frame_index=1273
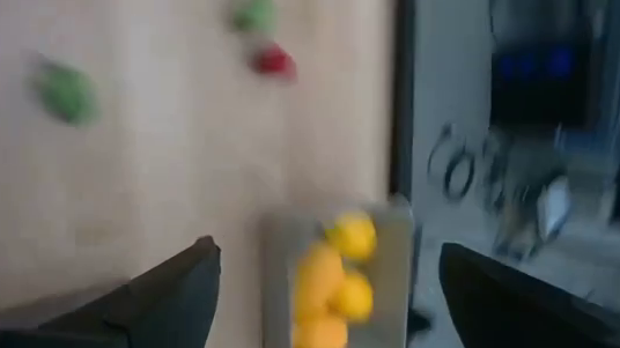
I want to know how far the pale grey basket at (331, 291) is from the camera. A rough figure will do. 366 millimeters
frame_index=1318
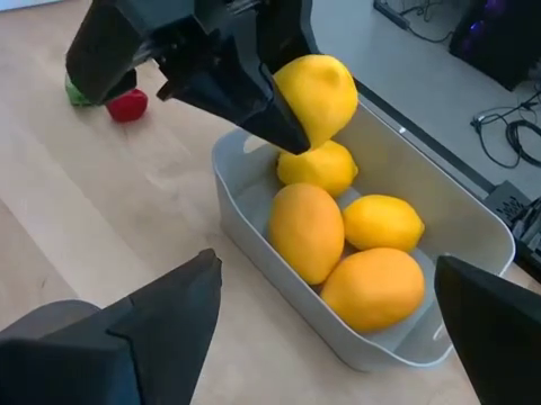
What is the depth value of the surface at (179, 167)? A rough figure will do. 332 millimeters
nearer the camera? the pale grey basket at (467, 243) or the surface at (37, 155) the pale grey basket at (467, 243)
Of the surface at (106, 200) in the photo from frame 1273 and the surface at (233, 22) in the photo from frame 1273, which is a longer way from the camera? the surface at (233, 22) in the photo from frame 1273
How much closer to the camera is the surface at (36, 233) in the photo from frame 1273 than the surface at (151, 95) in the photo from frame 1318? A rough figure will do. 126 millimeters
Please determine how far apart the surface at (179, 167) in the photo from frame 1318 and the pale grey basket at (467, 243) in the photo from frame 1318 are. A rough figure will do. 247 millimeters
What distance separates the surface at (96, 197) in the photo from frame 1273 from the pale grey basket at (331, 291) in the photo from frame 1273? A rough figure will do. 225 millimeters
